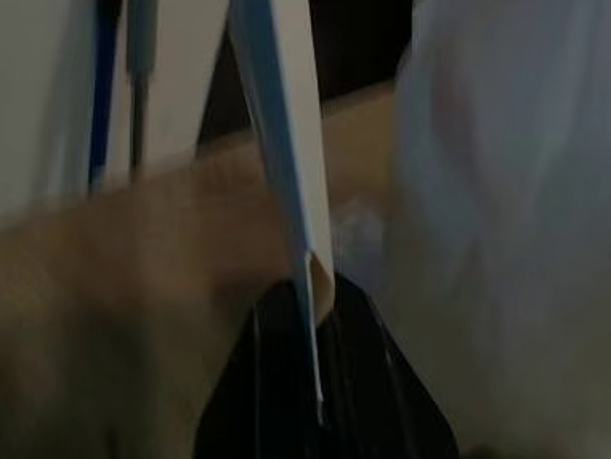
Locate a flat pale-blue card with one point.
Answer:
(276, 100)

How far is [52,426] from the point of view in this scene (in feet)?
0.566

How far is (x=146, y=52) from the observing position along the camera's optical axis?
26.47 inches

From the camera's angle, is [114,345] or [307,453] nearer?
[307,453]

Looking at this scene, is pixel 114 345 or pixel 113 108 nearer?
pixel 114 345

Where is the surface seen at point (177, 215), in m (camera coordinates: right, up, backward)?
(-0.050, 0.005, -0.251)

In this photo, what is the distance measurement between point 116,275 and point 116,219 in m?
0.028

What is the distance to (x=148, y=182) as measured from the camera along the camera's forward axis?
0.855 ft

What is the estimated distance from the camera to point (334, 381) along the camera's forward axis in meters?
0.078

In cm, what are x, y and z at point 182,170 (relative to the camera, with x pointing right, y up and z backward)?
(-5.2, 2.5, -27.2)

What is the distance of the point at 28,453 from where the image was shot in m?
0.164

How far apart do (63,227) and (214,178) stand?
0.229ft

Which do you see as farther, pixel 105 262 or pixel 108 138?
pixel 108 138

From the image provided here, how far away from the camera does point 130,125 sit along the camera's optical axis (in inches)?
28.11

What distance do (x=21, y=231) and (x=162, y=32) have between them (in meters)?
0.573

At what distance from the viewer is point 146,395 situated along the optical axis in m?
0.189

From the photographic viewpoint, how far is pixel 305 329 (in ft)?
0.275

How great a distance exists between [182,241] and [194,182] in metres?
0.036
